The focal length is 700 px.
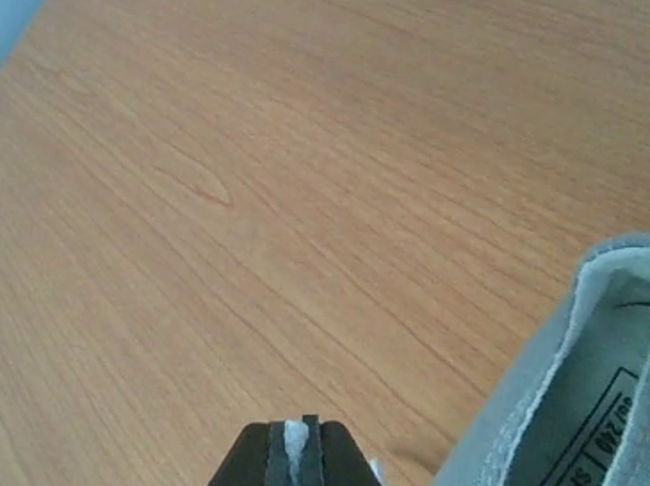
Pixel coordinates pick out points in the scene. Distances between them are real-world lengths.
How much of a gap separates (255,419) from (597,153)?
154 millimetres

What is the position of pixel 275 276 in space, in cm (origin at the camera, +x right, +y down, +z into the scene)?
(-2.1, 1.4, 28.8)

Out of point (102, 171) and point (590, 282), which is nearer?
point (590, 282)

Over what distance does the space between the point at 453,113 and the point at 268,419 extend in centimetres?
13.5

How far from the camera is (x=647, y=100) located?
223mm

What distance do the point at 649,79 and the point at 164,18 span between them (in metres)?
0.29

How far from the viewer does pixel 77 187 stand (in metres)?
0.40

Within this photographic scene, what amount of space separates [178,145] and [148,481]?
0.17 metres

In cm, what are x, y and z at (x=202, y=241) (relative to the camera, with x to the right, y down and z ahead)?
(-5.7, -0.1, 32.2)

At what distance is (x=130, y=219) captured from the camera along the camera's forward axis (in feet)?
1.18

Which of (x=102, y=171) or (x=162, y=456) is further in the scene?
(x=102, y=171)

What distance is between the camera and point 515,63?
0.26 m

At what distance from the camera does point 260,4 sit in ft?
1.18

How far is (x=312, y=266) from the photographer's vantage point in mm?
279

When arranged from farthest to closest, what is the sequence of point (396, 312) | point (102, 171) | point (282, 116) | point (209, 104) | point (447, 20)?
point (102, 171) > point (209, 104) > point (282, 116) > point (447, 20) > point (396, 312)

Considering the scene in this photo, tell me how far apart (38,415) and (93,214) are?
11.0 cm

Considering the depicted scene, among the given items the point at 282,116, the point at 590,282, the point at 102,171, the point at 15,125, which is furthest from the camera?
the point at 15,125

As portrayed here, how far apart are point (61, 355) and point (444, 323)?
0.21 m

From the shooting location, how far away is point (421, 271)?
0.25m

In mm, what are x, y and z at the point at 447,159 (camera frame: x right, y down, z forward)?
(45, -31, 259)

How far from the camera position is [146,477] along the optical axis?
29.0cm

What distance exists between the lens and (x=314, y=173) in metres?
0.30

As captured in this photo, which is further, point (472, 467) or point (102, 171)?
point (102, 171)
